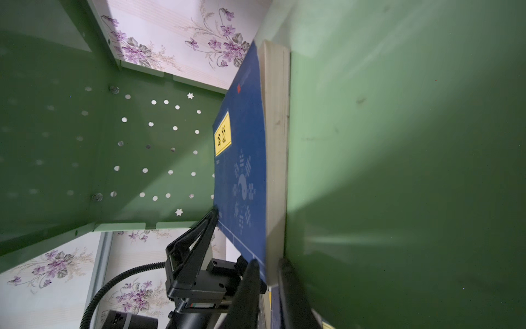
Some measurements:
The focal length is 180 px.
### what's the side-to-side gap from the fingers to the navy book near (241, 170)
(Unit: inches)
Looks like 0.7 inches to the left.

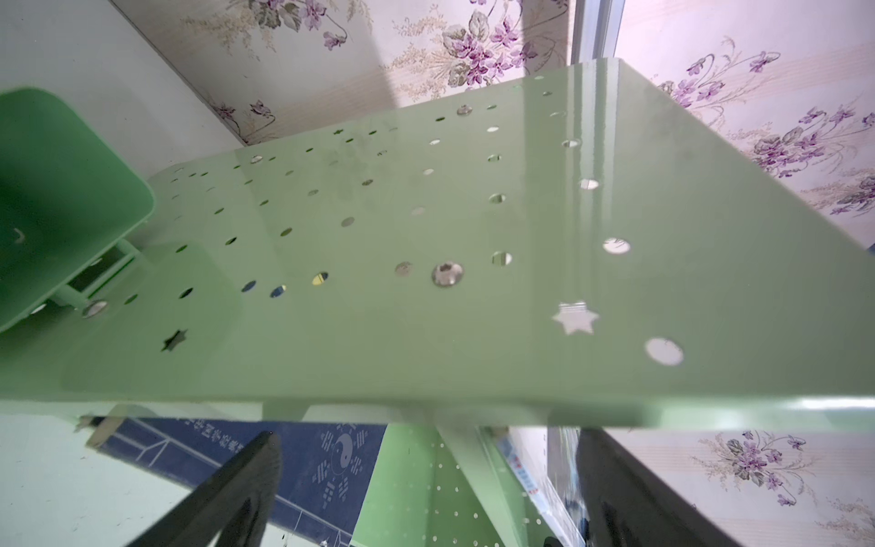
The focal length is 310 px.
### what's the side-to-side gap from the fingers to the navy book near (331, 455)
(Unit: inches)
Looks like 2.6 inches to the left.

